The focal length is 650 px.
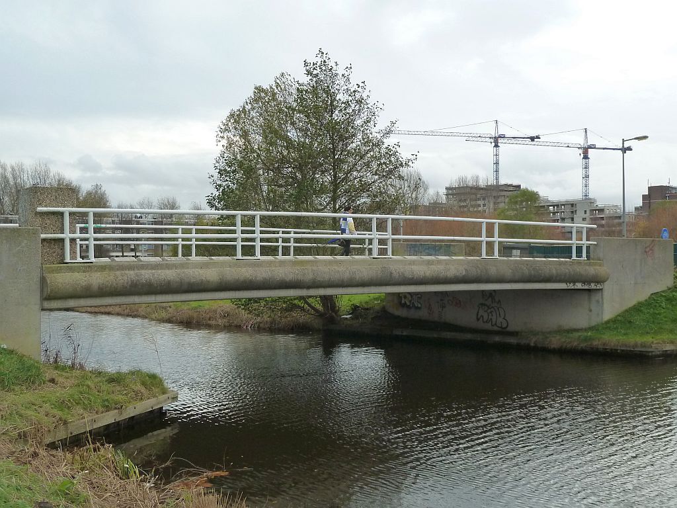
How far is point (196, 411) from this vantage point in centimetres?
1449

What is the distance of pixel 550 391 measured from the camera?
16.4 meters

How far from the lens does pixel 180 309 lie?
105 feet

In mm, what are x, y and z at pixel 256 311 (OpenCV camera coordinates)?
(-3555, 2519, 28359)

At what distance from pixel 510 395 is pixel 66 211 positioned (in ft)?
36.2

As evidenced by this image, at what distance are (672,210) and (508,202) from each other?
14020mm

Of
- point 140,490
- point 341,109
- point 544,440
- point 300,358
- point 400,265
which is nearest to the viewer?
point 140,490

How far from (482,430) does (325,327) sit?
49.1 ft

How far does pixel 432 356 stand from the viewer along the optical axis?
71.9 feet

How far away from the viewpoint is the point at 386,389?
1695 cm

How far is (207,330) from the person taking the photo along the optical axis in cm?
2817

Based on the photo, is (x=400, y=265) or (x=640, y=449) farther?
(x=400, y=265)

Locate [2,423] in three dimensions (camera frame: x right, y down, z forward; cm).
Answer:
(-470, 238, 912)

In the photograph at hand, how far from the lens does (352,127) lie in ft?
83.6

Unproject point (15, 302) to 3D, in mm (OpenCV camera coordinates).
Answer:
(-5872, 884, 11844)

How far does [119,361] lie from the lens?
64.0ft

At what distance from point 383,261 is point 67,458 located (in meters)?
9.39

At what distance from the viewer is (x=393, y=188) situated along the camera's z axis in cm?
2681

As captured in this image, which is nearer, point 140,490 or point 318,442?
point 140,490

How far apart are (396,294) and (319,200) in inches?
206

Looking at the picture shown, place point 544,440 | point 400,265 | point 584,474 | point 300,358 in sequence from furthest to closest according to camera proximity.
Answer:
point 300,358 > point 400,265 > point 544,440 > point 584,474

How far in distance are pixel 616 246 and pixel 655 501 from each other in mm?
14523
